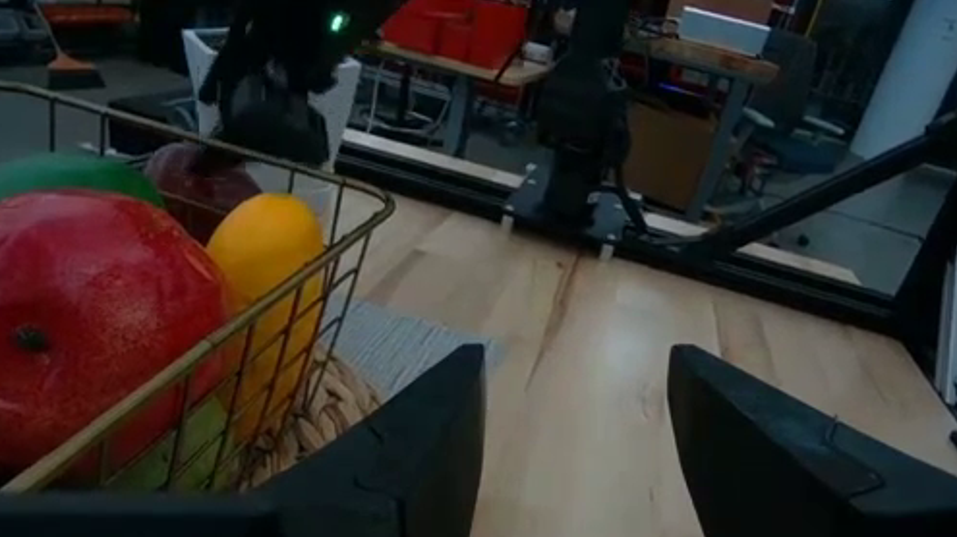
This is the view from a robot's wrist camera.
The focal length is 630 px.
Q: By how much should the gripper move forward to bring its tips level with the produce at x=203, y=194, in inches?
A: 8.0 in
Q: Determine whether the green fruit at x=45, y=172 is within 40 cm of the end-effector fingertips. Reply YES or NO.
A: YES
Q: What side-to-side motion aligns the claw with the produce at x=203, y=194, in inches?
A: left: 6.7 in
